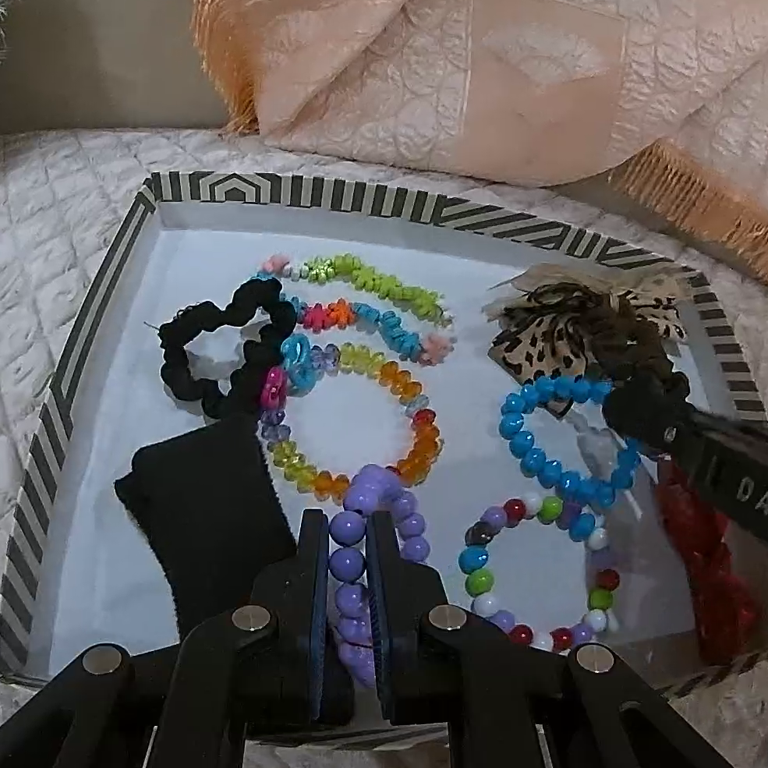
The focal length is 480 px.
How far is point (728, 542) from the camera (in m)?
0.194
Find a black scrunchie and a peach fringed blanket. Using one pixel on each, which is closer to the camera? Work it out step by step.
Black scrunchie: pixel (256, 295), depth ≈ 19.2 cm
Peach fringed blanket: pixel (603, 72), depth ≈ 22.5 cm
Compare the depths: 19.2 < 22.5
Closer to the camera: black scrunchie
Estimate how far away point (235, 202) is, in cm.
23.7
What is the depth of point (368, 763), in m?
0.143
